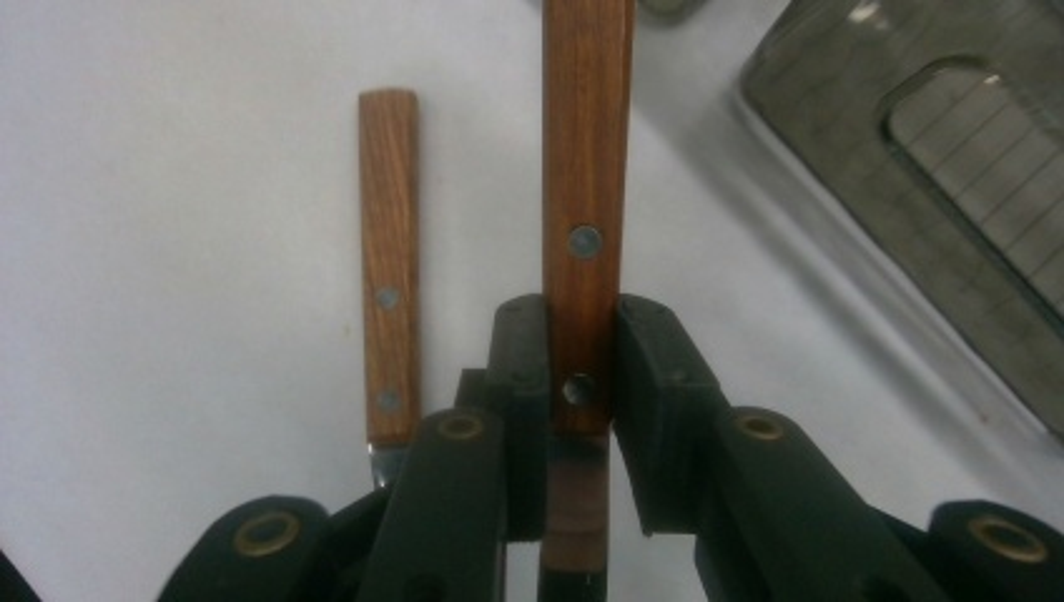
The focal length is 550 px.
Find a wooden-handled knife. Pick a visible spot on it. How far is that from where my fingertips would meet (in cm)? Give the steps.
Where the fingertips would meet: pixel (574, 332), depth ≈ 11.2 cm
Wooden-handled knife: pixel (385, 106), depth ≈ 15.4 cm
Forward = object depth − fingertip depth = 15.4 − 11.2 = 4.2 cm
Right of the fingertips ≈ -5.0 cm
Down from the fingertips ≈ -6.1 cm
Straight-line distance = √(forward² + right² + down²) = √(4.2² + (-5.0)² + (-6.1)²) = 8.9 cm
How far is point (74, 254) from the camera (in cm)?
15.7
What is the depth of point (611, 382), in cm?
8.6
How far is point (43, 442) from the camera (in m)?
0.150
